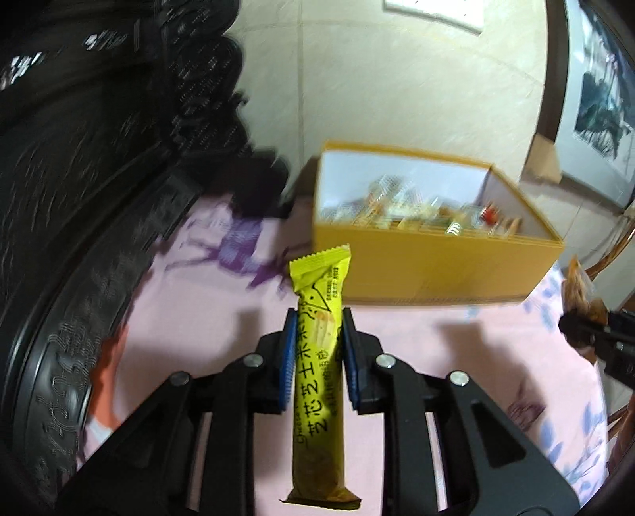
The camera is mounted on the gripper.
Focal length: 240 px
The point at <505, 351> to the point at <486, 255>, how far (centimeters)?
13.5
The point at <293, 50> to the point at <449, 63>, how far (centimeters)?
25.6
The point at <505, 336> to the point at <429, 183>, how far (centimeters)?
28.7
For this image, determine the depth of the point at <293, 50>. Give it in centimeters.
28.5
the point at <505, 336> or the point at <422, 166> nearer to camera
point at <505, 336>
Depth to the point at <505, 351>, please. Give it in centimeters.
21.8
